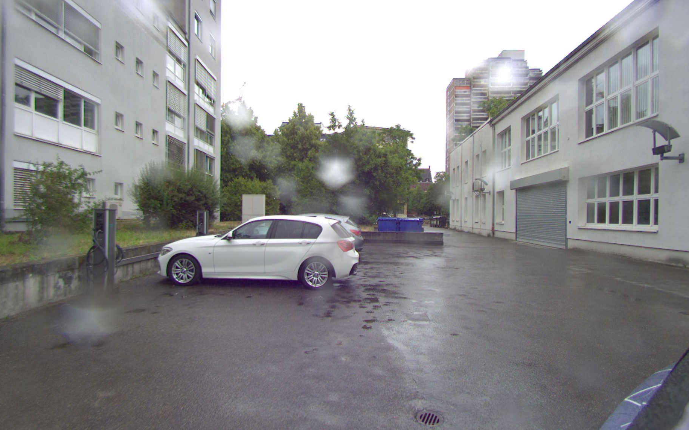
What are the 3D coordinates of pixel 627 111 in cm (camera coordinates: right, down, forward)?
(1082, -382, 1459)

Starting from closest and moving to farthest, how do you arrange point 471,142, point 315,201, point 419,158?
point 315,201 → point 471,142 → point 419,158

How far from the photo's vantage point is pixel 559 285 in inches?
316

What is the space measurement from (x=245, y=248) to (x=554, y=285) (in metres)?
6.57

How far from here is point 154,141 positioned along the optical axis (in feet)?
67.2

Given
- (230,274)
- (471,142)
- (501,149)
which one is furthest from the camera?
(471,142)

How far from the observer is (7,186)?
36.1 feet

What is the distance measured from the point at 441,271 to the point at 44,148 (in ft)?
44.3

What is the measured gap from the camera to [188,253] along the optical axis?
7461 mm

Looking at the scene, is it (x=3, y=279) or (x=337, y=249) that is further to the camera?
(x=337, y=249)

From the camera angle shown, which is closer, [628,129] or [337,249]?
[337,249]

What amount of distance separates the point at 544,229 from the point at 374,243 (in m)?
9.92

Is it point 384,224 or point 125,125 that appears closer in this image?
point 125,125

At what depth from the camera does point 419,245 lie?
17171 millimetres

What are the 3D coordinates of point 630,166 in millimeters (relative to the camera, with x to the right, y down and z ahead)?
(10242, -1693, 13638)

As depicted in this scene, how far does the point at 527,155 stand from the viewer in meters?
23.4

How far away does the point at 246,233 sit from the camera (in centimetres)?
775

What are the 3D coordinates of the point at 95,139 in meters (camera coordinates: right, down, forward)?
(-10.40, -3.02, 15.38)

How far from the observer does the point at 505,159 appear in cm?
2730

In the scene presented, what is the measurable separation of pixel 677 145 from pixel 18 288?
1624cm

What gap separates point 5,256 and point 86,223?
9794 mm

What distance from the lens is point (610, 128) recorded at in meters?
15.2

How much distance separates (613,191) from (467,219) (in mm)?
21314
